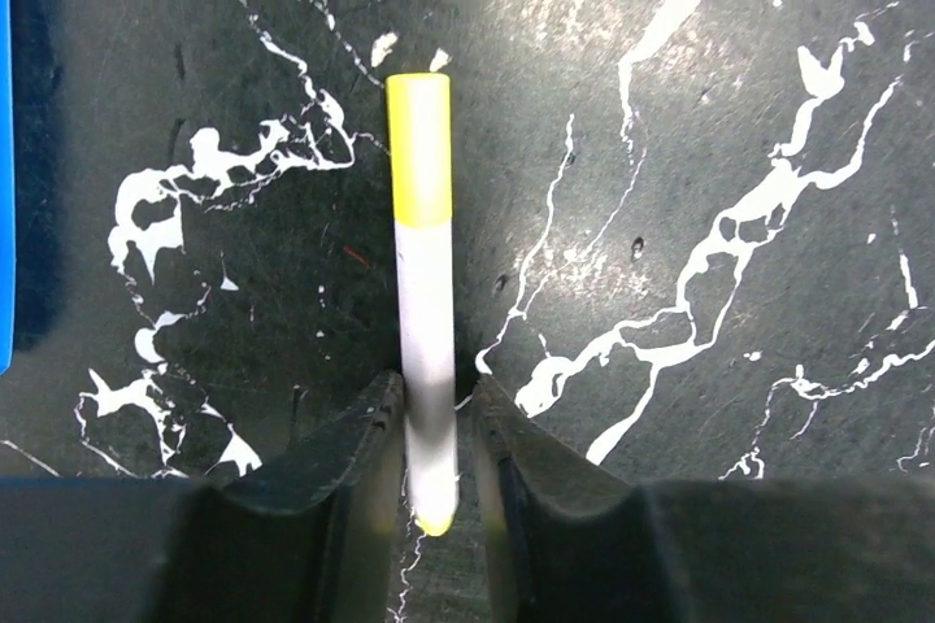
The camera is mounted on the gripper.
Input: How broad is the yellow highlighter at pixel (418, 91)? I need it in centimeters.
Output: 1.3 cm
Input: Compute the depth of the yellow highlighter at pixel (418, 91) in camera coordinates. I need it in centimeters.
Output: 11.1 cm
